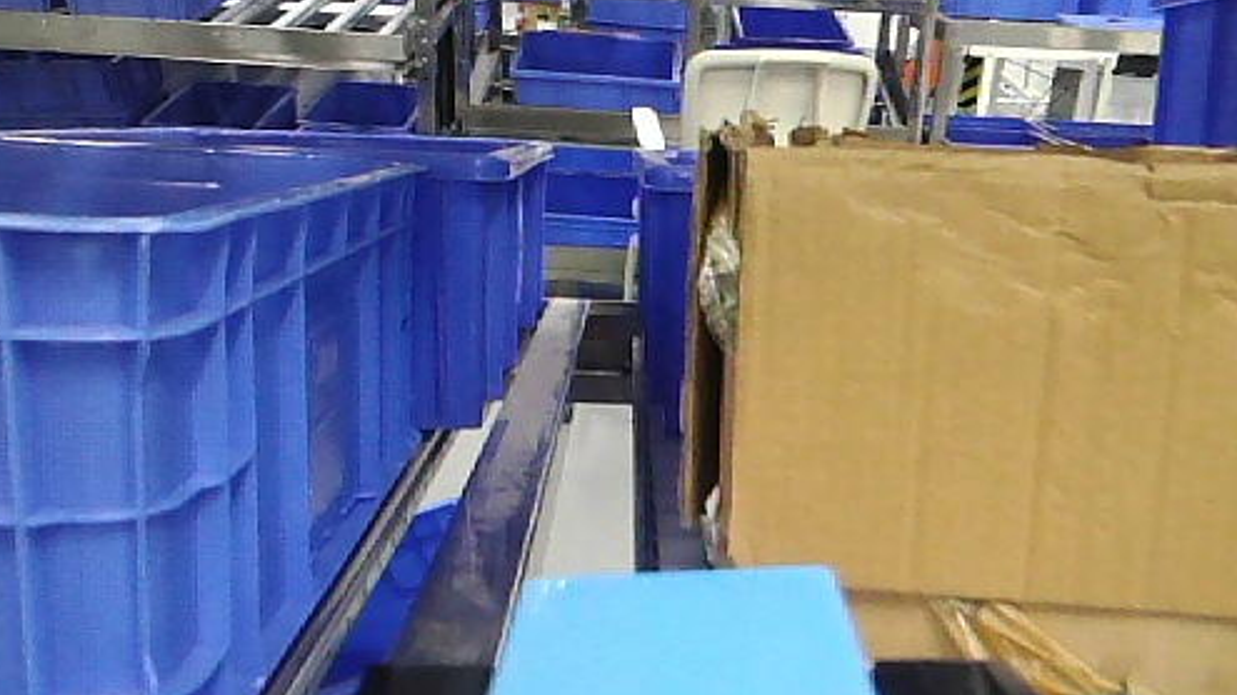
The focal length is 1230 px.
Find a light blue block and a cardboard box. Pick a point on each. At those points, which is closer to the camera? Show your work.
Light blue block: pixel (675, 686), depth ≈ 9.3 cm
Cardboard box: pixel (1080, 361), depth ≈ 42.4 cm
Comparison: 9.3 < 42.4
Closer: light blue block
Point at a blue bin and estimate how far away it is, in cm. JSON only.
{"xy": [131, 411], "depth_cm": 32.5}
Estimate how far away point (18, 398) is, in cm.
31.4
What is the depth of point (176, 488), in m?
0.349
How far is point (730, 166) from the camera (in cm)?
43.0
